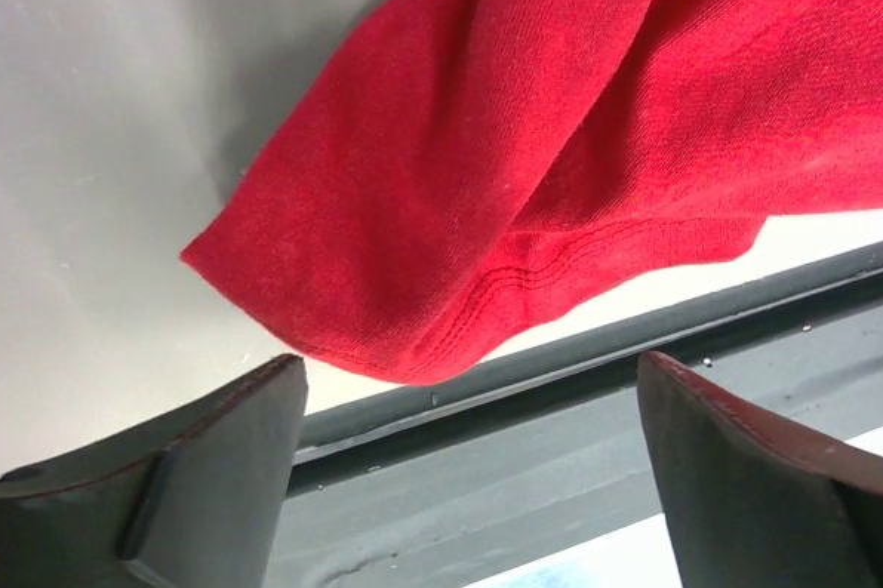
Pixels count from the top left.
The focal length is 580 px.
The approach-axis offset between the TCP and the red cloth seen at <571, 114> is 24mm.
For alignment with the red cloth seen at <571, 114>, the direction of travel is right.
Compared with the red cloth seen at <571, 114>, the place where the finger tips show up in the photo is lower.
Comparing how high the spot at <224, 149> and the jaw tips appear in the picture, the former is higher.
